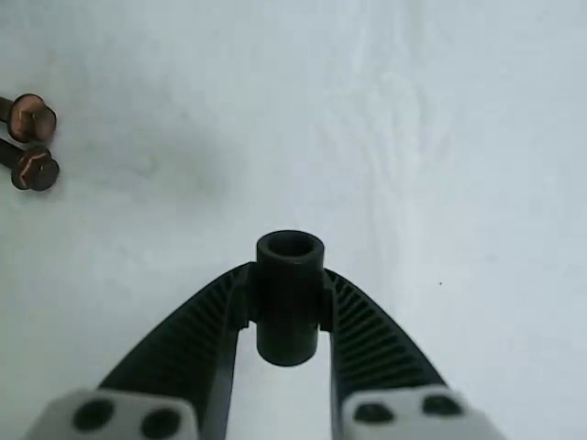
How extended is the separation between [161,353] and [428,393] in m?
0.057

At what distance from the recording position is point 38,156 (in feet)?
0.573

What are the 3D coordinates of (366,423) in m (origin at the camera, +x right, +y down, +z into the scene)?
(0.011, 0.035, 0.073)

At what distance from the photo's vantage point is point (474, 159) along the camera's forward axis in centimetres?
18.2

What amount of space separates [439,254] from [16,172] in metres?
0.188

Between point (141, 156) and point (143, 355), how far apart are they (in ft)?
0.387

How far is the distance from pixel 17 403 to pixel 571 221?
0.292 metres

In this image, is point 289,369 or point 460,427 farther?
point 289,369

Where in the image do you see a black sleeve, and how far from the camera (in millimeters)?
[288,298], 119 millimeters

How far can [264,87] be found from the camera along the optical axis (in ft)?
0.582

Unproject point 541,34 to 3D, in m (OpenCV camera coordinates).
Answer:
(0.097, -0.076, 0.169)

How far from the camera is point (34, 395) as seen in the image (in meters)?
0.218

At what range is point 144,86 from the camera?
17.9 cm

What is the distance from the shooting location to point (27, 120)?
6.60 inches

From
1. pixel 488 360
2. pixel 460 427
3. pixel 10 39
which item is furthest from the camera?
pixel 488 360

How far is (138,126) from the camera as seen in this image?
0.599ft

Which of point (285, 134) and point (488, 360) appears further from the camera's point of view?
point (488, 360)

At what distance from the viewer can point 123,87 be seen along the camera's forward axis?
179 mm
